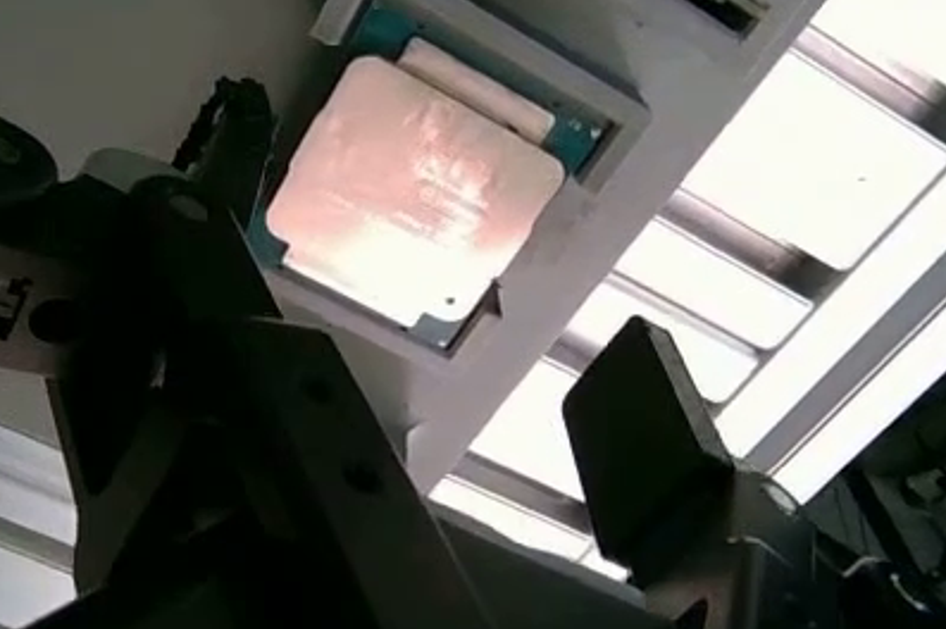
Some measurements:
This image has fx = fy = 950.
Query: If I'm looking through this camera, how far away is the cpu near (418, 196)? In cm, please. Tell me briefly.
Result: The camera is separated from the cpu near (418, 196) by 16.6 cm.
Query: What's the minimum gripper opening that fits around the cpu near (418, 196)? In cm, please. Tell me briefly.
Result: The real-world width of the cpu near (418, 196) is close to 4.3 cm.
